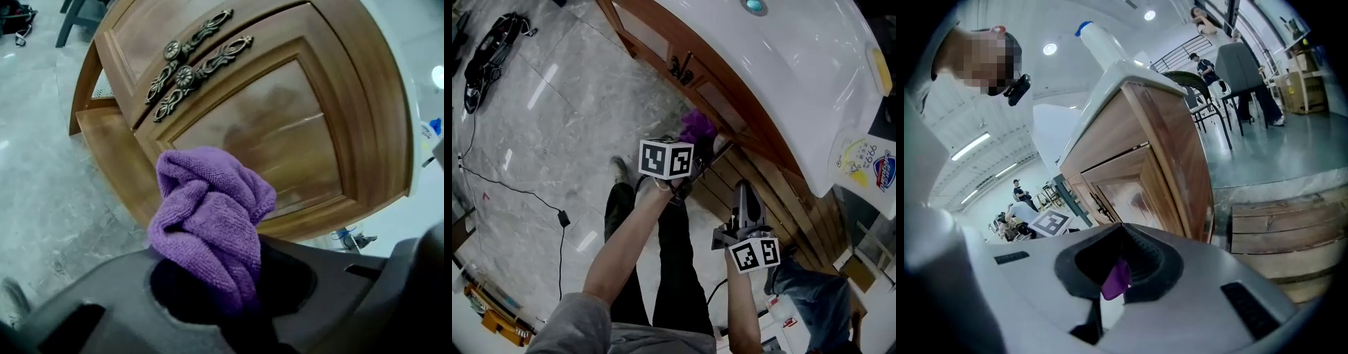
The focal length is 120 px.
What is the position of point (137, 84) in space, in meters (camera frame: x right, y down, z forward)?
(-0.120, -0.128, 0.128)

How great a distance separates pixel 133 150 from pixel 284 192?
496 mm

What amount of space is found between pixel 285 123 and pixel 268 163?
0.047 m

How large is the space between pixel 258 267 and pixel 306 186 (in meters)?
0.113

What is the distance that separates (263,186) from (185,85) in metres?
0.116

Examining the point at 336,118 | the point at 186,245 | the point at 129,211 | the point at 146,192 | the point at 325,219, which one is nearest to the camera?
the point at 186,245

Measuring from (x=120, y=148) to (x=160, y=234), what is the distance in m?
0.457

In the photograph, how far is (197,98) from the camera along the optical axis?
4.69 inches

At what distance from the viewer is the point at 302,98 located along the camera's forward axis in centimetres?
9.3

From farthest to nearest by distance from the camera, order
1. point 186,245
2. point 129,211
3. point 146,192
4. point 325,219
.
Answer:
1. point 146,192
2. point 129,211
3. point 325,219
4. point 186,245

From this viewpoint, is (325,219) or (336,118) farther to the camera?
(325,219)

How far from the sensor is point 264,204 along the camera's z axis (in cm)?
8.7

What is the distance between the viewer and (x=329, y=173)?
0.381 ft

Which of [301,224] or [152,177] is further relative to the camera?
[152,177]

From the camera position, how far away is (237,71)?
9.6 cm

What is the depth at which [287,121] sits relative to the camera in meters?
0.109

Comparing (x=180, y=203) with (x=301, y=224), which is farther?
(x=301, y=224)

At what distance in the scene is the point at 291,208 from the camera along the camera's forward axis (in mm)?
151

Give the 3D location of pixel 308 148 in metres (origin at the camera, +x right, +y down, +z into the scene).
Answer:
(0.093, -0.030, 0.114)

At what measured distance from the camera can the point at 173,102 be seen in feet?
0.406

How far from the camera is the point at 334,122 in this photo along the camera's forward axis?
90 mm

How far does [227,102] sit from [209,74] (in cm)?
3.5

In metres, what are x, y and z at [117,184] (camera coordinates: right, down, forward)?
(-0.331, 0.026, 0.327)
